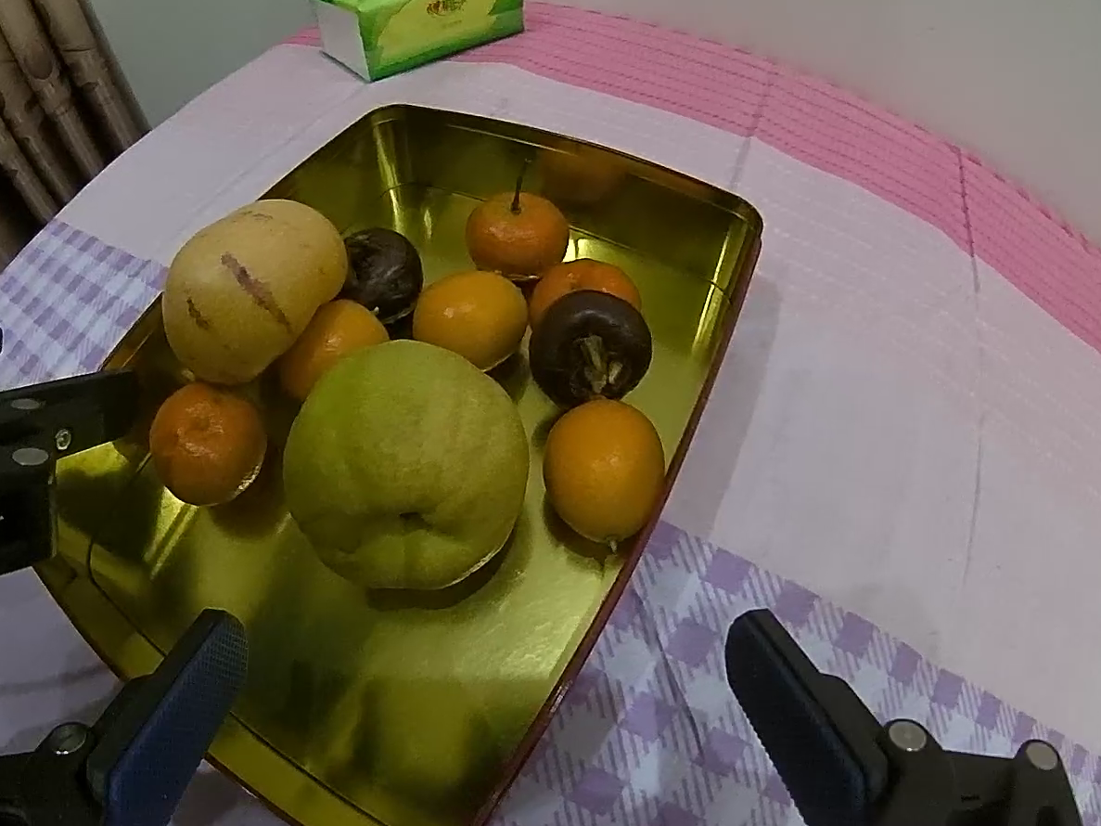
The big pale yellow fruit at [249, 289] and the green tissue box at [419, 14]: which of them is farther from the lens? the green tissue box
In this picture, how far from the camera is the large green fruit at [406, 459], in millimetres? 122mm
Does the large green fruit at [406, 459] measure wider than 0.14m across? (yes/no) no
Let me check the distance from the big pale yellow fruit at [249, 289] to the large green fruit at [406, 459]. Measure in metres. 0.070m
